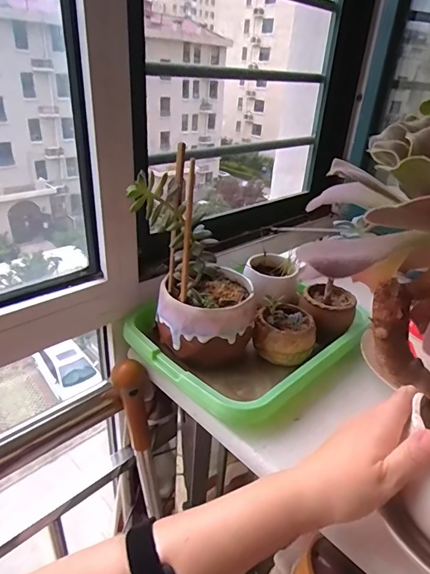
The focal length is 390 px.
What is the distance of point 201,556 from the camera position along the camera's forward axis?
0.907 feet

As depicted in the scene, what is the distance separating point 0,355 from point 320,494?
0.384 meters

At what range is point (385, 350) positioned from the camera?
0.654 ft

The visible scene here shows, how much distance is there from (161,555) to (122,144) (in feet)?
1.350

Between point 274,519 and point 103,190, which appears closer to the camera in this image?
point 274,519

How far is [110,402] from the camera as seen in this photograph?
0.547 meters

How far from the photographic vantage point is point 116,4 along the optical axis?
1.288ft

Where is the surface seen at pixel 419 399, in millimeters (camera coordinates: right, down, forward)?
(176, 96, 332)

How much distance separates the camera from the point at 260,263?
0.679m

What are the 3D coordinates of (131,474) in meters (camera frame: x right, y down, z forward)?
(-0.140, 0.313, 0.647)

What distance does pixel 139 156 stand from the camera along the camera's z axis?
50.5 cm

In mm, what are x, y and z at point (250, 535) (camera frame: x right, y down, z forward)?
(26, 183, 285)

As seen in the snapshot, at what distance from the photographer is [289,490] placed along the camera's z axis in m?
0.297

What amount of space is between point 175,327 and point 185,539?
238 mm

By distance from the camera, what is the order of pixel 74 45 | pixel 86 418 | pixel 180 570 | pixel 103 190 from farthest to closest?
pixel 86 418
pixel 103 190
pixel 74 45
pixel 180 570

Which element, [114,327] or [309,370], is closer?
[309,370]

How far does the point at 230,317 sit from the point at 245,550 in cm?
24.6

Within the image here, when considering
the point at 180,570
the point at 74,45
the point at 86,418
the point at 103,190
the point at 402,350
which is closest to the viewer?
the point at 402,350

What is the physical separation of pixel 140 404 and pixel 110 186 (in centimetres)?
29.3

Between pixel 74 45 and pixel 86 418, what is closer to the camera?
pixel 74 45

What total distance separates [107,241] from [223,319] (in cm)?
18.1

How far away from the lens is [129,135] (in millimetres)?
462

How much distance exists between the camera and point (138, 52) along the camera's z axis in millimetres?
466
